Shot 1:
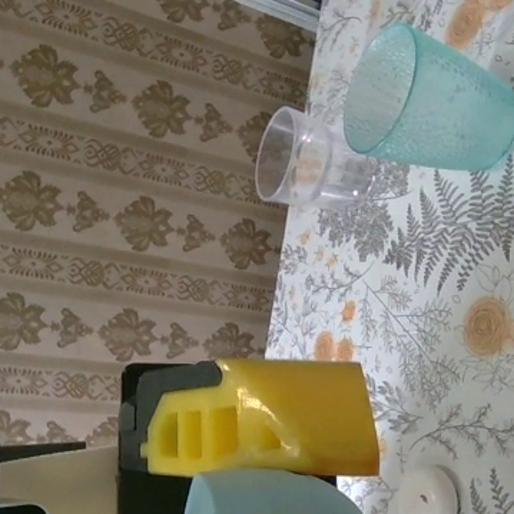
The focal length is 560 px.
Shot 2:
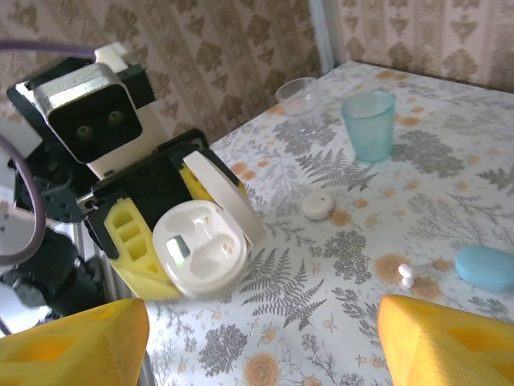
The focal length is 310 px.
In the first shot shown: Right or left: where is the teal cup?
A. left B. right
B.
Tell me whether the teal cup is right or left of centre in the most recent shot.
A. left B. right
B.
